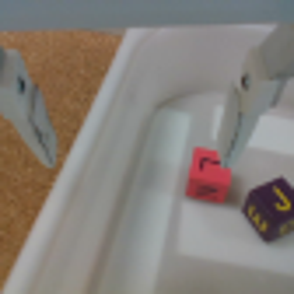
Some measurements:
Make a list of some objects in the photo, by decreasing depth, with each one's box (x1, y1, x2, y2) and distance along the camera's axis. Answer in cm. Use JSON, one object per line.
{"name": "white plastic tray", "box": [4, 28, 294, 294], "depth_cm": 32.9}
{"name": "red letter cube", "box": [186, 147, 231, 203], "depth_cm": 31.5}
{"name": "dark purple letter cube", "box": [242, 178, 294, 242], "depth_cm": 29.7}

